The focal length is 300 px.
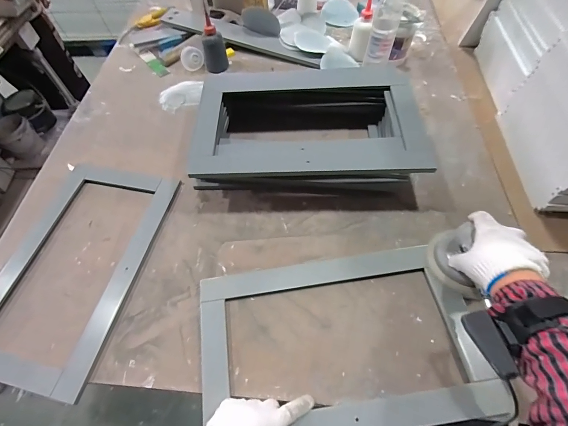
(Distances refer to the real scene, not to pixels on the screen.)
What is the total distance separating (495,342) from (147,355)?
0.46m

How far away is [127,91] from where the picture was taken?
2.479 feet

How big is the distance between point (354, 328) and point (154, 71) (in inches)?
31.01

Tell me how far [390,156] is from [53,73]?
1398mm

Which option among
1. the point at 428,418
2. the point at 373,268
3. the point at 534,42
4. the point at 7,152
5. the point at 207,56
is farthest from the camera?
the point at 7,152

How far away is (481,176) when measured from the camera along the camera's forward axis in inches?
24.12

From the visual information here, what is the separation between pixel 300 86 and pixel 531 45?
430 mm

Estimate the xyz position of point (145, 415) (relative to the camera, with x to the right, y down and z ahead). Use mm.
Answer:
(-460, 670, 969)

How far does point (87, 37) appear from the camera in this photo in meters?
1.74

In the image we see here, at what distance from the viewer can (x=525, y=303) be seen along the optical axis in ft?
1.03

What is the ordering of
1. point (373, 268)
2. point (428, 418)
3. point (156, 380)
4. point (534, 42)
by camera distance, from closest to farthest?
point (428, 418) < point (156, 380) < point (373, 268) < point (534, 42)

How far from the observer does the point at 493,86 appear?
70.5 cm

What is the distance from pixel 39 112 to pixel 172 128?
0.94 m

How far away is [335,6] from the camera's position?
90.3 cm

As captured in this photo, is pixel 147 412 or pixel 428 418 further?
pixel 147 412

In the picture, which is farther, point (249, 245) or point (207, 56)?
point (207, 56)

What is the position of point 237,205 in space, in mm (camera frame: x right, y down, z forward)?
(-92, -15, 587)

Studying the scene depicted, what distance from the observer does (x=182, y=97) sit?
75.4 cm

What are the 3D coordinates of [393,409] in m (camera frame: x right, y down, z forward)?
(0.145, 0.262, 0.403)

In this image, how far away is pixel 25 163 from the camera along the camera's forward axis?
1.22 metres

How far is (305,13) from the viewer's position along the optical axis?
85.9cm

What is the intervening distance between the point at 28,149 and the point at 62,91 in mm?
291
